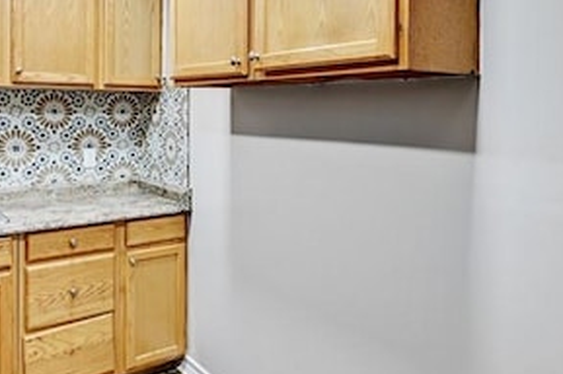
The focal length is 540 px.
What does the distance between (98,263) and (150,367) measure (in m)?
0.62

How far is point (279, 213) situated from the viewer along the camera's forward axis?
2.18 meters

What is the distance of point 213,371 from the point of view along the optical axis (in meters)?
2.71

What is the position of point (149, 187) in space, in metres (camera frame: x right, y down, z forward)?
(-0.79, -0.01, 3.15)

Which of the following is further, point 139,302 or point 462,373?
point 139,302

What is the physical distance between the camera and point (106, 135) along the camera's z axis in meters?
3.16

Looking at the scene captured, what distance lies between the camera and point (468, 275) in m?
1.53

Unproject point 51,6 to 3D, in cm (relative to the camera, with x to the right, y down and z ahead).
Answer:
(-115, -90, 251)

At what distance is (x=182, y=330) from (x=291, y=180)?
1229 millimetres

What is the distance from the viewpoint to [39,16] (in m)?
2.49

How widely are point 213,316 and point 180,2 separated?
1491 millimetres

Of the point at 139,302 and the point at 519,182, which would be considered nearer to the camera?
the point at 519,182

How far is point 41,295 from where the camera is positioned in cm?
238

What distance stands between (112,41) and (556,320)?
2.34m

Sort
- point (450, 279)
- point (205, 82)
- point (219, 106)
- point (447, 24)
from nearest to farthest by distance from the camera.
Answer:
point (447, 24)
point (450, 279)
point (205, 82)
point (219, 106)

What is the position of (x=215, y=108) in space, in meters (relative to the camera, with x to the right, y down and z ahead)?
(-0.32, -0.39, 2.54)

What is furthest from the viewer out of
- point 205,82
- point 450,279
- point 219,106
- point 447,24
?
point 219,106

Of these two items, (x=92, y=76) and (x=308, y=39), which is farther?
(x=92, y=76)

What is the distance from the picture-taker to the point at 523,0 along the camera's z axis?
1.31m

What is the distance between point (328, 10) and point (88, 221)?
1.57 meters

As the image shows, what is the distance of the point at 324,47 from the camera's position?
1.44 m

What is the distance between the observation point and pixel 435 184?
5.15 ft

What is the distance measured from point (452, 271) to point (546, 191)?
358mm
